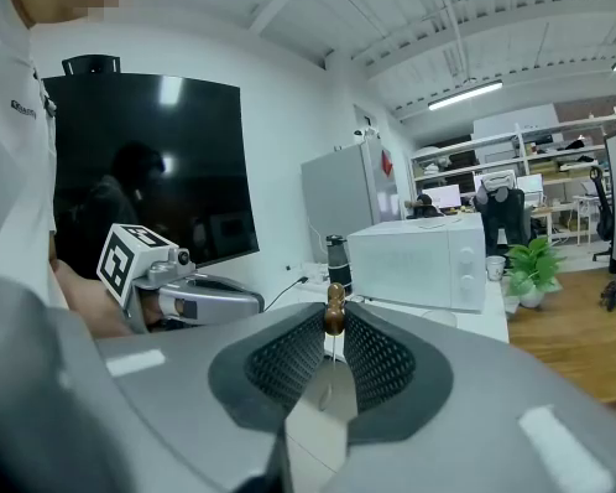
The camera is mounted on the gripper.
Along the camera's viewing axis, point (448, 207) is 237 cm out.
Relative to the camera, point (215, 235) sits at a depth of 65 cm.
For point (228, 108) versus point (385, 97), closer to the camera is point (228, 108).
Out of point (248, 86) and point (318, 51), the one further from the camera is point (318, 51).
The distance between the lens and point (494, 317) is 36 cm.
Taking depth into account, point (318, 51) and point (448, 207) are 284 cm apart.
